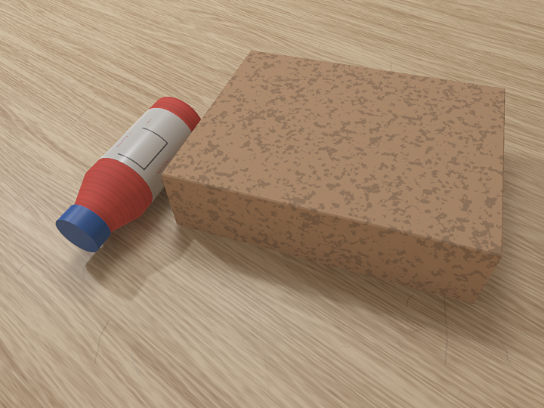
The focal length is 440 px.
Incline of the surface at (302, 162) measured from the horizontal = 0 deg
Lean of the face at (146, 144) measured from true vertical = 65 deg
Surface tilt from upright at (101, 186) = 65 deg
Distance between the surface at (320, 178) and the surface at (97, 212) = 14cm
